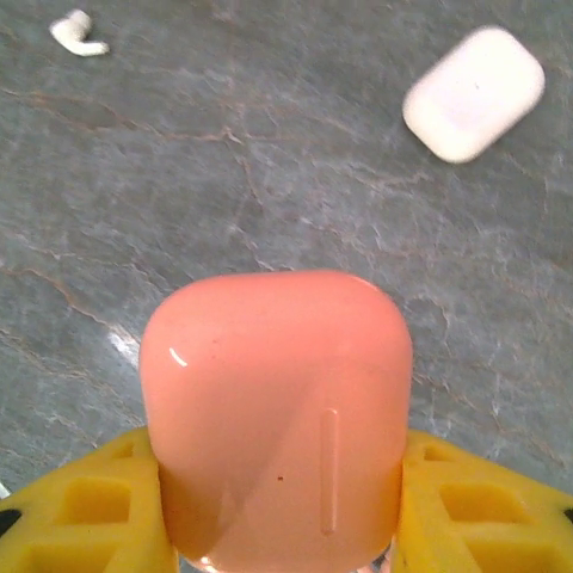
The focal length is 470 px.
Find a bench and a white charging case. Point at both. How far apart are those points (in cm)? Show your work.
Bench: at (296, 179), depth ≈ 24.5 cm
White charging case: at (474, 94), depth ≈ 21.0 cm
Difference across the image ≈ 8.6 cm
Depth difference = 24.5 - 21.0 = 3.5 cm
Distance = √(difference across the image² + depth difference²) = √(8.6² + 3.5²) = 9.3 cm
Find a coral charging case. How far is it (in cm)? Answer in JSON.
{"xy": [276, 406], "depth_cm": 6.8}
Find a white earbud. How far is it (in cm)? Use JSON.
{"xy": [79, 35], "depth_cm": 26.9}
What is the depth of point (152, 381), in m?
0.071
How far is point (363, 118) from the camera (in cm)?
23.9
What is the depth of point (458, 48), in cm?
21.5
